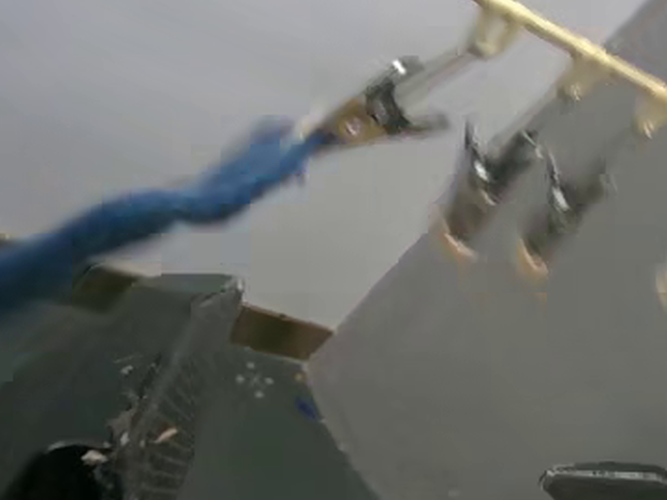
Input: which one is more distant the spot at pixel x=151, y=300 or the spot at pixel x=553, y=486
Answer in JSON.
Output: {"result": "spot at pixel x=553, y=486"}
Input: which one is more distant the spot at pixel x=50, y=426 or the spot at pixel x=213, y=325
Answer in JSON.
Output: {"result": "spot at pixel x=213, y=325"}
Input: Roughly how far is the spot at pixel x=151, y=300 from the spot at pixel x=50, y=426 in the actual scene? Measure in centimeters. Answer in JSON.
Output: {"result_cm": 2.1}
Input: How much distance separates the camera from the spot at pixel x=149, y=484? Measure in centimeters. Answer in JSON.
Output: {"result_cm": 6.9}
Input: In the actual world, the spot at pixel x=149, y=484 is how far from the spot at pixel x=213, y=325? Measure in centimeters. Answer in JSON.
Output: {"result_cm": 2.1}
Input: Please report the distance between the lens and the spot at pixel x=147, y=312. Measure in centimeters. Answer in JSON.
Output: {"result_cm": 8.0}
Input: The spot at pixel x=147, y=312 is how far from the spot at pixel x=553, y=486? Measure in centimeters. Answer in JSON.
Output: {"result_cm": 13.8}
